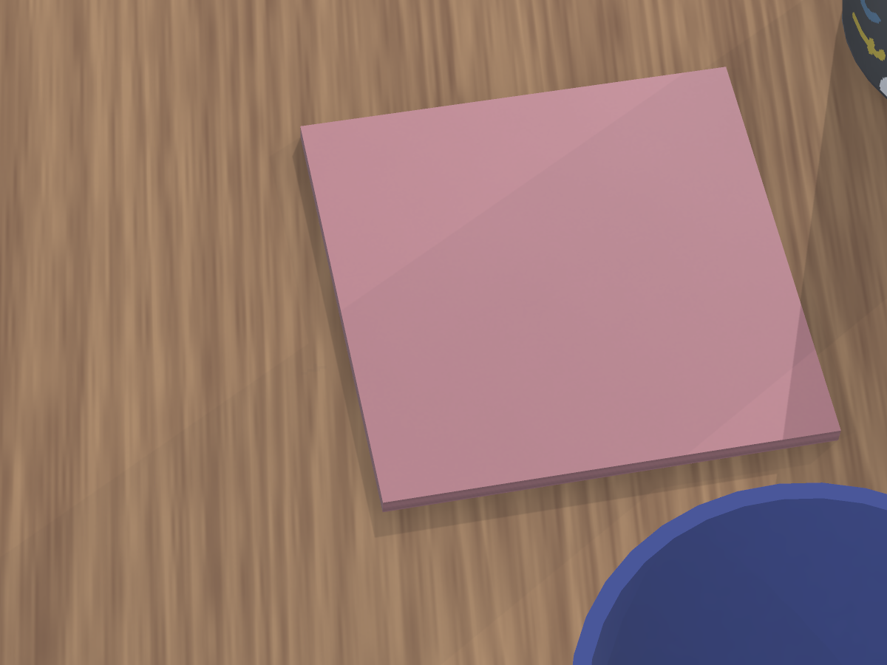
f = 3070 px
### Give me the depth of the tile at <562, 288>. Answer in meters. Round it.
0.64 m

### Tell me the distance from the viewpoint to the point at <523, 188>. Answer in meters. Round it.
0.65 m

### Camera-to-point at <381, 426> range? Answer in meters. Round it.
0.62 m

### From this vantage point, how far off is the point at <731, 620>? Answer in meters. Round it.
0.53 m

